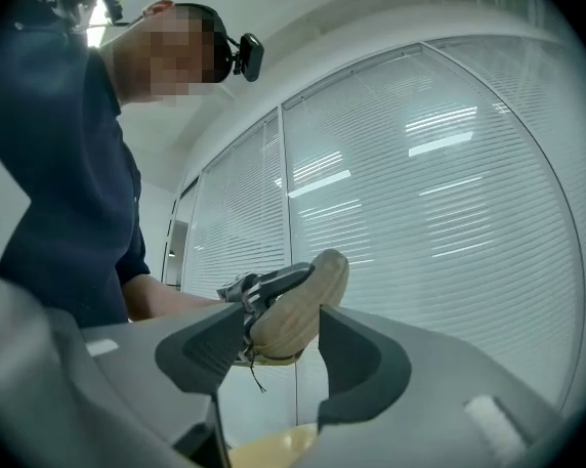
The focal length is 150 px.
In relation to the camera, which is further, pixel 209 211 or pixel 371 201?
pixel 209 211

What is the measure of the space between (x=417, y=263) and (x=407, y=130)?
0.490 m

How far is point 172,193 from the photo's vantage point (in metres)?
1.927

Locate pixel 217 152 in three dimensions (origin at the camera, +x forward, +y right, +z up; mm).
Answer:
(1476, -828, 914)

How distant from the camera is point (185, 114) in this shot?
155.8 centimetres

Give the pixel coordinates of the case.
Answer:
(301, 313)

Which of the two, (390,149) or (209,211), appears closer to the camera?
(390,149)

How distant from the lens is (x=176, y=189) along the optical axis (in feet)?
6.497

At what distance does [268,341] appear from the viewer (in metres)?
0.157

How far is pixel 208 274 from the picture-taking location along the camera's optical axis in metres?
0.978

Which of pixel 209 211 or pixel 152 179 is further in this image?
pixel 152 179

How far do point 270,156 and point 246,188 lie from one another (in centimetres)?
26.8

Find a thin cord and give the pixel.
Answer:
(255, 374)

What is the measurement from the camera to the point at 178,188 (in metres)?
2.012

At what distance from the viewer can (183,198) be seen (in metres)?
2.003

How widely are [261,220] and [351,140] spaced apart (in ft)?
1.885

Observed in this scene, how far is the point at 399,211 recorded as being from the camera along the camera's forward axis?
432 mm

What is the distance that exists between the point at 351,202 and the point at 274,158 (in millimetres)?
591

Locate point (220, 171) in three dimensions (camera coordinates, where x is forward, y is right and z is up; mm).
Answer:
(1316, -683, 597)
